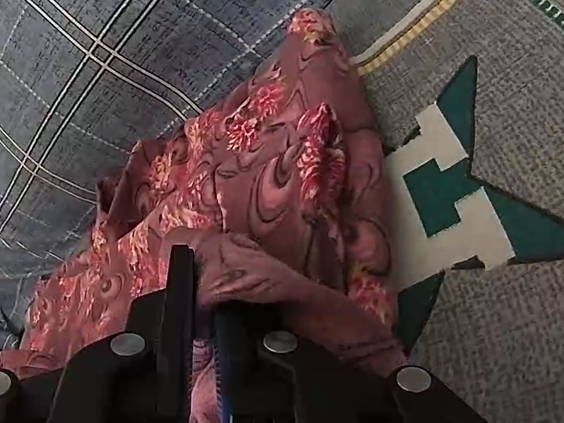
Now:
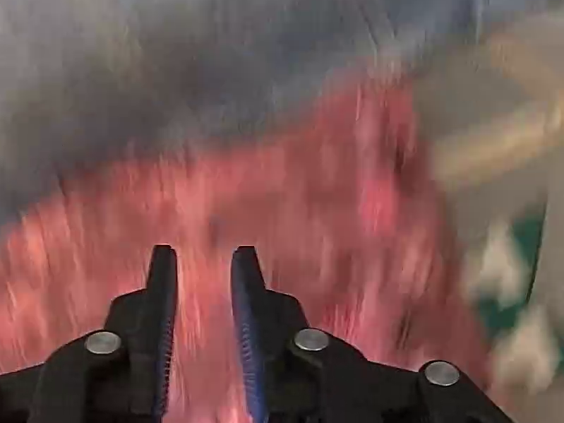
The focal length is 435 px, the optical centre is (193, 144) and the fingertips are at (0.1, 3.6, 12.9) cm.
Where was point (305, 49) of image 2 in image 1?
[256, 0]
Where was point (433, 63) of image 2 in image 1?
out of view
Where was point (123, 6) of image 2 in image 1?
[87, 20]
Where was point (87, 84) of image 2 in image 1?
[87, 97]
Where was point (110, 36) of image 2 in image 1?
[88, 50]
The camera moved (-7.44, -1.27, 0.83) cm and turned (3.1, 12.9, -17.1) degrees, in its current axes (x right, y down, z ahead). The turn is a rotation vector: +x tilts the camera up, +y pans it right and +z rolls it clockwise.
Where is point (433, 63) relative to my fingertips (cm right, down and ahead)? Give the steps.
Same point in image 1: out of view, so can't triangulate
Estimated depth ≈ 22.6 cm
Right of the camera ≈ 14.2 cm
Down from the camera ≈ -4.8 cm
Offset = (right, down, depth) − fingertips = (14.2, -4.8, 22.6) − (0.1, 3.6, 12.9) = (14.1, -8.4, 9.7) cm
Would the fingertips close on that exact spot? no
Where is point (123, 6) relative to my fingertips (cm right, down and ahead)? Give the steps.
Same point in image 1: (87, 20)
Lens distortion: small
With the camera's turn undone = (87, 20) rotated by (-3.1, -12.9, 17.1) degrees = (21, -5)
Disparity in x = 21 − 123 = -102 px
Pixels from centre = 21 − 193 = -172 px
Depth = (focal length × move right − pixels from centre × move ahead) / disparity = (435 × (-7.44) − (-172) × 0.83) / (-102) = (-3236.4 − (-142.76)) / (-102) = -3093.64 / (-102) = 30.3 cm
Right of the camera ≈ -5.1 cm
Down from the camera ≈ -10.1 cm
Offset = (right, down, depth) − fingertips = (-5.1, -10.1, 30.3) − (0.1, 3.6, 12.9) = (-5.2, -13.7, 17.4) cm
Would the fingertips close on that exact spot? no
